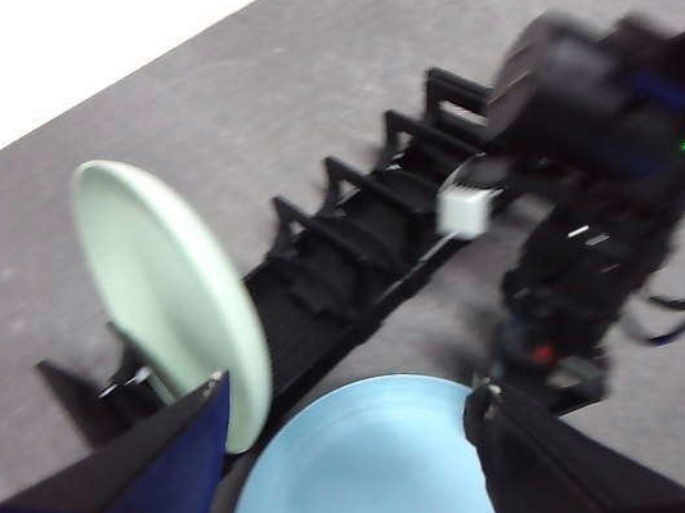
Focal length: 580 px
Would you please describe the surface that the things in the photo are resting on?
They are resting on a plain grey surface.
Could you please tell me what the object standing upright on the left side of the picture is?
A pale green plate.
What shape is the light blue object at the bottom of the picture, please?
It looks round.
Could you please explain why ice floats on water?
Ice floats because it is less dense than liquid water.
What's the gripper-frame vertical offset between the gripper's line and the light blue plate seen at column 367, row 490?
Down by 7.8in
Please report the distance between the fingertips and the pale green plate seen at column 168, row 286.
~11.8in
